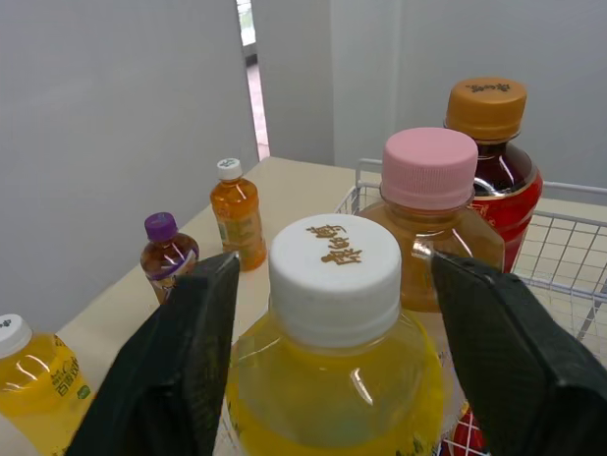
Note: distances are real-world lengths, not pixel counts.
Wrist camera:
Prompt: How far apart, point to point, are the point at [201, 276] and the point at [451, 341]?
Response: 60 mm.

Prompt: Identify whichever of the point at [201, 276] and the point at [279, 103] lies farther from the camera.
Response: The point at [279, 103].

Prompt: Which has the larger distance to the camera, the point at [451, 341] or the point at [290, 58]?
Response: The point at [290, 58].

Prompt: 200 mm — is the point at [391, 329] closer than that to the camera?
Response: Yes.

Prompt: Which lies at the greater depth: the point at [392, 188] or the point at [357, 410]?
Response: The point at [392, 188].

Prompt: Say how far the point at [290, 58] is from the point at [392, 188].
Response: 819 mm.

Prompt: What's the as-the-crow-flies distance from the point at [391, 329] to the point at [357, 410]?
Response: 20 mm.

